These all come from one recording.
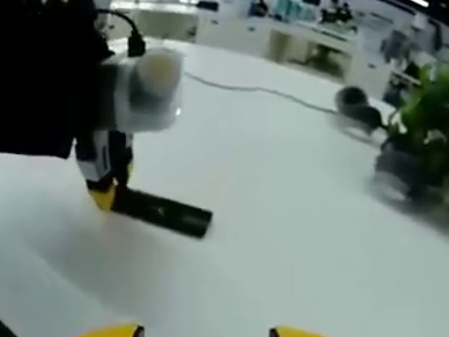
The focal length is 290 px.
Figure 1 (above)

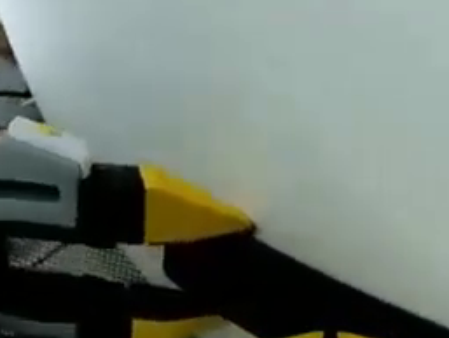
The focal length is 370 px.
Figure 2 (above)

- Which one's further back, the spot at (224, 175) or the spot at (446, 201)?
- the spot at (224, 175)
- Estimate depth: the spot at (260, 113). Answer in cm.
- about 15.1 centimetres
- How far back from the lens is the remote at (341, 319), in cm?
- about 12.0 centimetres
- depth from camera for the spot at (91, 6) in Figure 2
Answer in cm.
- about 22.6 centimetres
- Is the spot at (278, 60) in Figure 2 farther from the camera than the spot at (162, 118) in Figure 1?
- no
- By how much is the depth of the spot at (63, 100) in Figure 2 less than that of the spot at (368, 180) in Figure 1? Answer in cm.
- 25.2 centimetres
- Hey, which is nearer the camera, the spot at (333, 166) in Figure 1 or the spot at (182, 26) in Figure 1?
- the spot at (333, 166) in Figure 1
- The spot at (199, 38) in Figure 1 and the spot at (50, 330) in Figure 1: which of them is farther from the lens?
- the spot at (199, 38) in Figure 1
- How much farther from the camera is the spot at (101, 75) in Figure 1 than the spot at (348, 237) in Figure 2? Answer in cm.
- 8.3 centimetres
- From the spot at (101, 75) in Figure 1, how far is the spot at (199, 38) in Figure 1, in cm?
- about 278.6 centimetres
